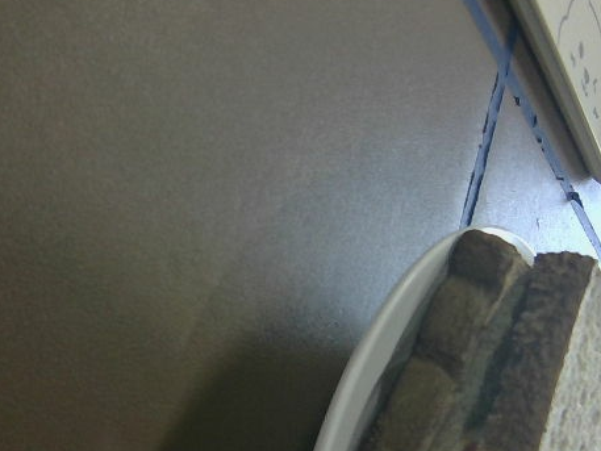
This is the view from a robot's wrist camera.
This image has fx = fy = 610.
> How far does point (364, 255) lie from the point of view of this shot? Roughly is fine.
Estimated at 20 centimetres.
> How far from point (270, 268) is point (7, 413)? Roughly is fine.
Around 8 centimetres, point to point.
> Estimate the distance from the camera to point (7, 413). Roughly is fine.
About 11 centimetres.
> Could you estimate how much farther point (589, 109) is from the camera than point (346, 59)? Roughly is fine.
Approximately 20 centimetres.
> Depth difference? point (270, 268) vs. point (153, 12). Roughly is fine.
Approximately 3 centimetres.
> Work out how far point (276, 396) is from the camera's viewpoint. Roughly is fine.
Somewhere near 17 centimetres.
